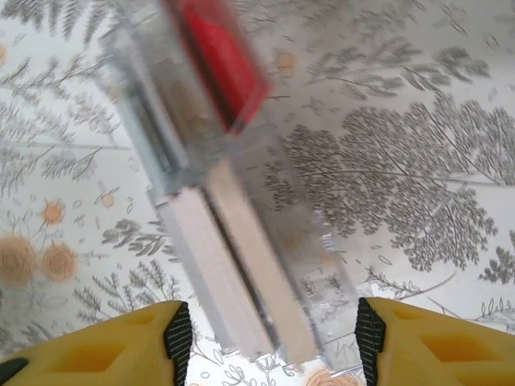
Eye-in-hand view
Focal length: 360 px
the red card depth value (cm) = 14.7
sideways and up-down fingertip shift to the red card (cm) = left by 2.4 and up by 6.0
